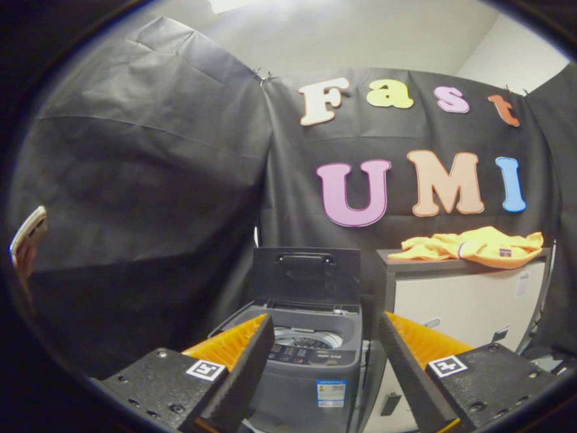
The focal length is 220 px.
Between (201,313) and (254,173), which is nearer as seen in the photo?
(201,313)

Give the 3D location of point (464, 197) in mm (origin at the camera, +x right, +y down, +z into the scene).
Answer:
(704, -101, 667)

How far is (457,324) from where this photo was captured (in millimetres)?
250

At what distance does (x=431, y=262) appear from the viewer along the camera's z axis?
285mm

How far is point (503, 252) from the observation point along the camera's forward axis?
222mm

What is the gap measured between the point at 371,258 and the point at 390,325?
0.76 m

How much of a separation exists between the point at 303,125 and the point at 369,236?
649 millimetres

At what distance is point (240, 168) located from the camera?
2.552ft

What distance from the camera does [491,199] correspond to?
24.56 inches

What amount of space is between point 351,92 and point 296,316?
3.703 feet

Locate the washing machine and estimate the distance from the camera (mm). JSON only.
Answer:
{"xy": [307, 371], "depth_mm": 354}

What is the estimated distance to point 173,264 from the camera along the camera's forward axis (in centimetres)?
54.0

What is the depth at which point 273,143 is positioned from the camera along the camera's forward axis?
92.9cm

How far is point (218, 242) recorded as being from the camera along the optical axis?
2.316 feet

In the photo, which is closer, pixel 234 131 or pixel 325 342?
pixel 325 342

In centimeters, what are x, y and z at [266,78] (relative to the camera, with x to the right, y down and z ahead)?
(-18.2, -91.5, 101.9)

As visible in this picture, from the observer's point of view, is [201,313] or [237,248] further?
[237,248]

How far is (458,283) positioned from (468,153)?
77.7 centimetres
